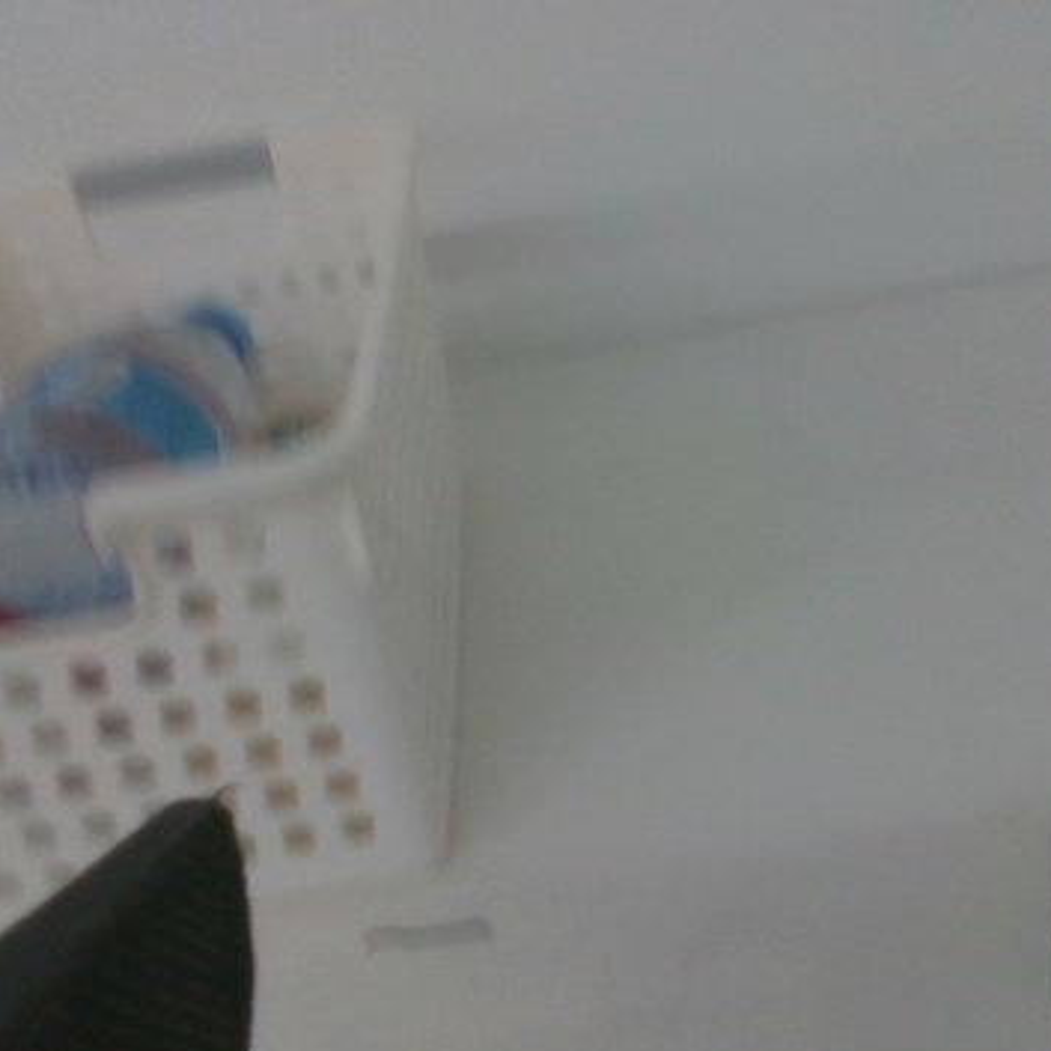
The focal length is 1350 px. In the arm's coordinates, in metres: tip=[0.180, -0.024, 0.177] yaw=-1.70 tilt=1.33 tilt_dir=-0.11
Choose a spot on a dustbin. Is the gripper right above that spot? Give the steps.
Dustbin: at (200, 716)
Spot straight below the gripper: below the picture
Error right in the picture ≈ -0.105 m
Error up in the picture ≈ 0.144 m
Picture right, in the arm's axes = (cos(yaw), sin(yaw)) = (cos(-1.70), sin(-1.70)) = (-0.129, -0.992)
Picture up, in the arm's axes = (-sin(yaw), cos(yaw)) = (0.992, -0.129)
Move = error right * picture right + error up * picture up = -0.105 * (-0.129, -0.992) + 0.144 * (0.992, -0.129) = (0.156, 0.086) m
New position = tip + move = (0.180, -0.024) + (0.156, 0.086) = (0.336, 0.062) m
Length of the move = sqrt(0.156^2 + 0.086^2) = 0.178 m
Lined up (within 0.02 m)? 0.178 >= 0.02, so no
